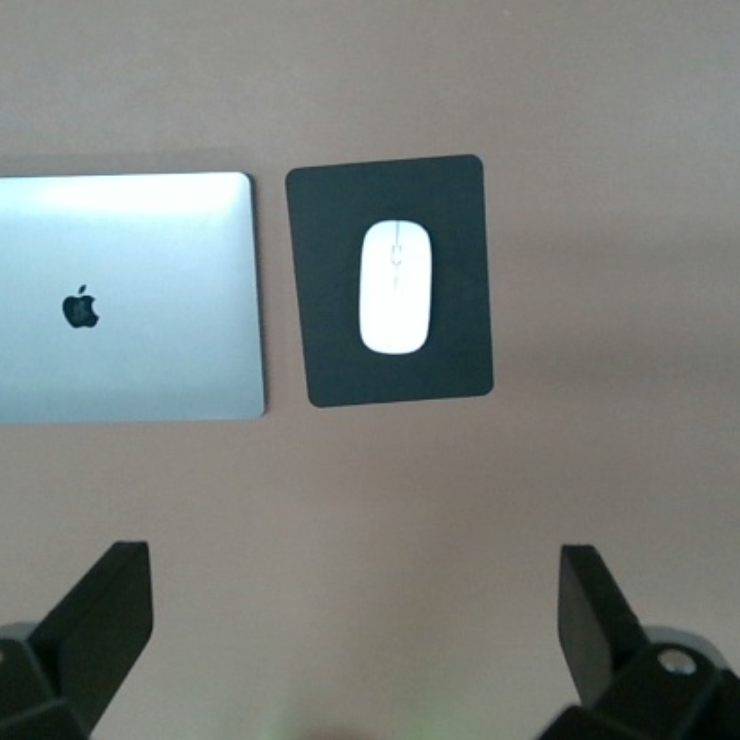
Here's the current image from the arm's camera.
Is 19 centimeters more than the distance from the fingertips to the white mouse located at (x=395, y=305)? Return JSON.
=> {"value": false}
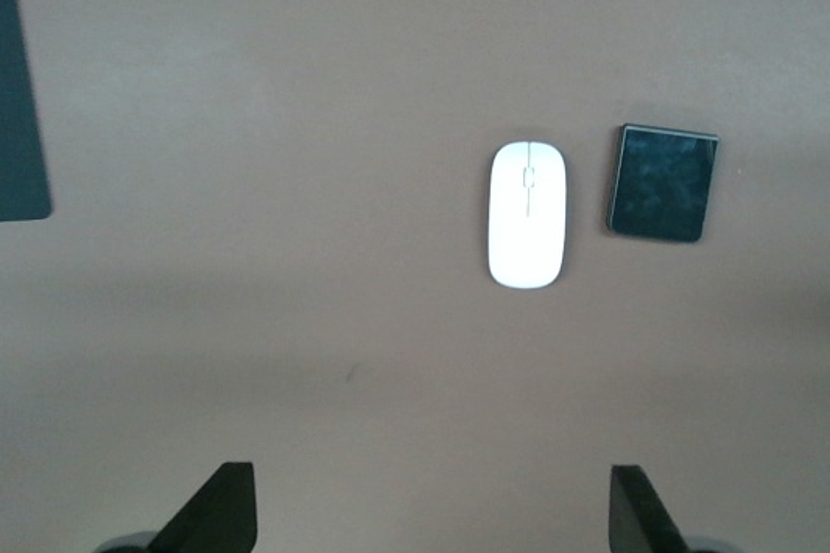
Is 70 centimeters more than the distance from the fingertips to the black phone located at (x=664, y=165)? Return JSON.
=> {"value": true}
